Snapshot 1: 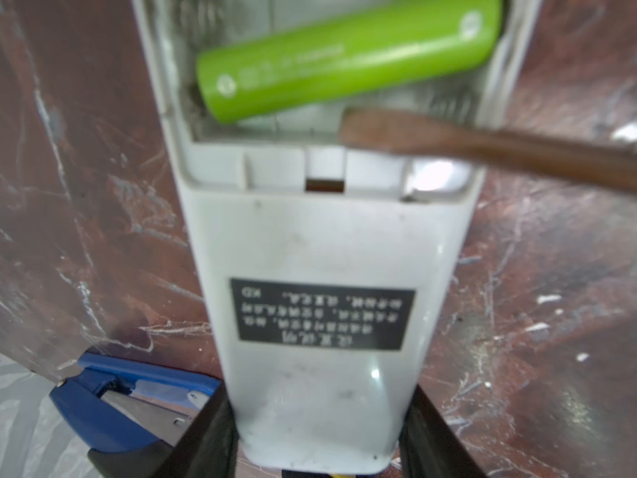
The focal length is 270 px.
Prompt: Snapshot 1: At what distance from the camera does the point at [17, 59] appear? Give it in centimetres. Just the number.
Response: 8.1

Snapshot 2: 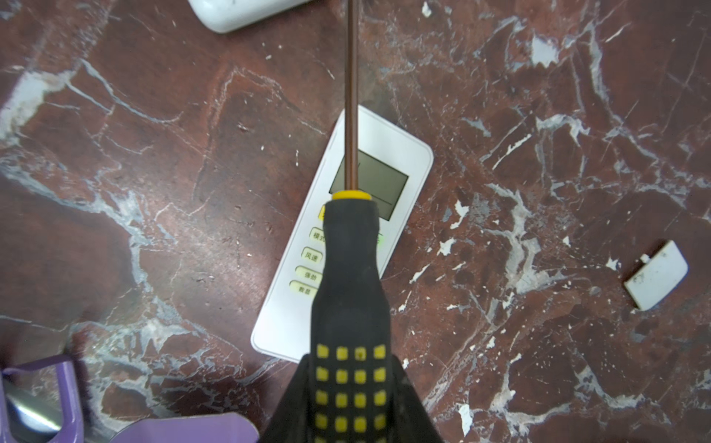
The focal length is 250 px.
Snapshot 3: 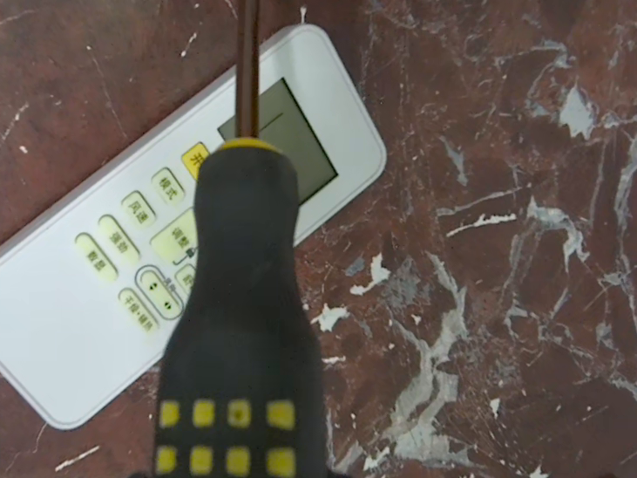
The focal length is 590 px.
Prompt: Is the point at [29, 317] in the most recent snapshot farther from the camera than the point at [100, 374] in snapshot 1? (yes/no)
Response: No

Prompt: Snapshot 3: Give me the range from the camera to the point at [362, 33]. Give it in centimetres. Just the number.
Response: 19.6

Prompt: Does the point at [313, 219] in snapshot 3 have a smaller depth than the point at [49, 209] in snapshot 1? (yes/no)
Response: No

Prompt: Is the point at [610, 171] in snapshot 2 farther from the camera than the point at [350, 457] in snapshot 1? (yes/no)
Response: Yes

